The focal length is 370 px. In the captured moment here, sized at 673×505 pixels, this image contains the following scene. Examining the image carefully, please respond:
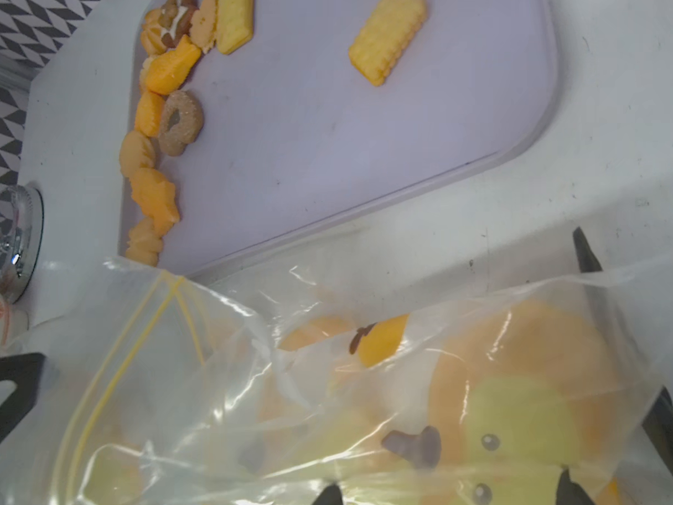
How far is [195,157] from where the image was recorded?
1.137 ft

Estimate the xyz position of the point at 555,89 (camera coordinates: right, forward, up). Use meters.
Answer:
(0.096, 0.151, 0.067)

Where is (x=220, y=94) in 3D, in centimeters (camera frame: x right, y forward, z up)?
(-8.6, 33.8, 11.5)

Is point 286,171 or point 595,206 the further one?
point 286,171

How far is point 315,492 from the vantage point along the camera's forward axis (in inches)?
6.41

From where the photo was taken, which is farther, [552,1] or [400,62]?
[400,62]

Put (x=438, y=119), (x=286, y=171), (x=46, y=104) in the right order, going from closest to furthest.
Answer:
(x=438, y=119), (x=286, y=171), (x=46, y=104)

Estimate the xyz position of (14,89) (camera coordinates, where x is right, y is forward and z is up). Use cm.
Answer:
(-48.2, 73.2, 22.9)

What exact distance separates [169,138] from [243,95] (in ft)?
0.290

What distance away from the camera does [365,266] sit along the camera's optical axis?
20.3 centimetres

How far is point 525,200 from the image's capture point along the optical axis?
0.497 ft

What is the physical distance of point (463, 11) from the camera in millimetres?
193

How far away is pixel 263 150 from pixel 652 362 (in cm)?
25.7

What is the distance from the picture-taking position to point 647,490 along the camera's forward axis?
10.2 cm

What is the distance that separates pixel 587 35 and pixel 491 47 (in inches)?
1.70

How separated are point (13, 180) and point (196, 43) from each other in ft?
1.661

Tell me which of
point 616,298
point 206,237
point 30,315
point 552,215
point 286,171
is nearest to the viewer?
point 616,298

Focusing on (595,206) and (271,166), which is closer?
(595,206)

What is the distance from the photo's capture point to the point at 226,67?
0.339 meters

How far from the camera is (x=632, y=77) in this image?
0.433ft

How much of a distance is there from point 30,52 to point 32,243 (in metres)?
0.309

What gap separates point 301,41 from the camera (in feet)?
0.915

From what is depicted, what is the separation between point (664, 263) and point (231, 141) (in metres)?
0.290
